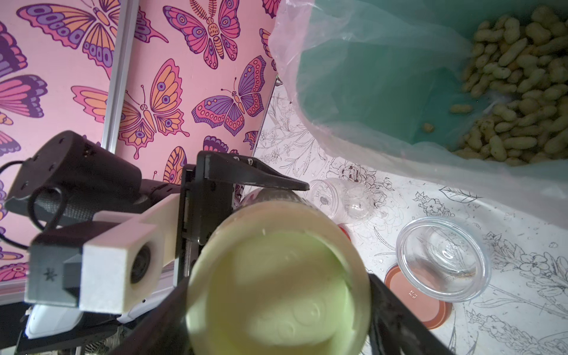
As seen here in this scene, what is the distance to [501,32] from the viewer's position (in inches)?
9.27

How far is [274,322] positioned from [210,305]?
0.097ft

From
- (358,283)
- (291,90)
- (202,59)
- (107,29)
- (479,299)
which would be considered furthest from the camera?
(202,59)

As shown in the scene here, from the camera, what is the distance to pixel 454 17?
0.785 ft

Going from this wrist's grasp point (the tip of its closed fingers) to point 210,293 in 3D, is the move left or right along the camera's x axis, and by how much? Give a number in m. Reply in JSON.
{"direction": "left", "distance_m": 0.029}

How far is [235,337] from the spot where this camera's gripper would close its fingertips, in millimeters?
27

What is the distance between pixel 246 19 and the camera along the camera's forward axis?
60.3 cm

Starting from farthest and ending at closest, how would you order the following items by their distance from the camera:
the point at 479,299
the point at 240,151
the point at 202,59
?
the point at 240,151 > the point at 202,59 > the point at 479,299

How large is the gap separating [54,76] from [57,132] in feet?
0.385

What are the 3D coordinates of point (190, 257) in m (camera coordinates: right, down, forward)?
(-0.072, 0.063, 0.163)

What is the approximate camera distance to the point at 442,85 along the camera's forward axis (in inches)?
11.97

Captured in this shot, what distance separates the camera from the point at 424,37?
8.22 inches

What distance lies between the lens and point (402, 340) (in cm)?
6.9

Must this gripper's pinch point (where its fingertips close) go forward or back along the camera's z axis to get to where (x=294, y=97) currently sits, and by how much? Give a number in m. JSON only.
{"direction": "forward", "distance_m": 0.083}

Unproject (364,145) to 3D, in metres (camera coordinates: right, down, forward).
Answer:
(0.053, -0.016, 0.124)

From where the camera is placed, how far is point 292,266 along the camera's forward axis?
0.087m

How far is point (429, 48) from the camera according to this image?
0.724 ft

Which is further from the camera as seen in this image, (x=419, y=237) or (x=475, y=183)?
(x=419, y=237)

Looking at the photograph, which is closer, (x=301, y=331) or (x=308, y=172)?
(x=301, y=331)

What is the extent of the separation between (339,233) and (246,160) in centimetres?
13.3

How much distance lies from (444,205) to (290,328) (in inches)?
12.48

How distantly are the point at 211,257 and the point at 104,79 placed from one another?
0.606 meters

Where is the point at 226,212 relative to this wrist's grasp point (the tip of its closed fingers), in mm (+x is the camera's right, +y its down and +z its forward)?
(-48, -19, 82)

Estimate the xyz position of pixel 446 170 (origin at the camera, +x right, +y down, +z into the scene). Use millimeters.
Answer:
(78, -2, 93)

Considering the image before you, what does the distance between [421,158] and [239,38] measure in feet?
2.181

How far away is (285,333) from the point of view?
3.54 inches
